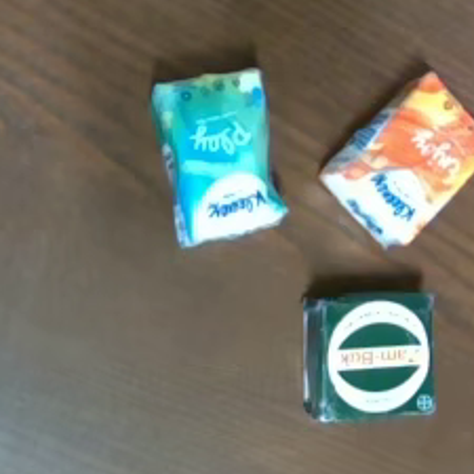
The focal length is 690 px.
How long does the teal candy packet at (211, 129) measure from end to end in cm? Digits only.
8
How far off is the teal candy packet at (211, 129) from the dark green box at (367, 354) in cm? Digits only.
13
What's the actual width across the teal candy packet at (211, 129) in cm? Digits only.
5
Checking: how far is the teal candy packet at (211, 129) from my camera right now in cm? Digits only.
31
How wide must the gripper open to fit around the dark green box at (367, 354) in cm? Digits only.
7
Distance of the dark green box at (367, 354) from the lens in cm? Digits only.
34
